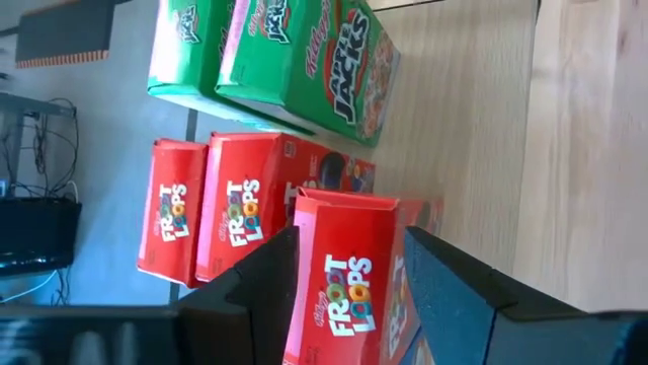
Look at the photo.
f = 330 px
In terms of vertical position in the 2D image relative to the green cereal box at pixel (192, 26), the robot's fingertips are further down.
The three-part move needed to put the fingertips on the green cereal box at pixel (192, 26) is 76 mm to the left, 74 mm up and 80 mm forward.
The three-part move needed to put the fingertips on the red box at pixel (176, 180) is 82 mm to the left, 4 mm up and 52 mm forward.
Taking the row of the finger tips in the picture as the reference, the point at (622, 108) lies above it.
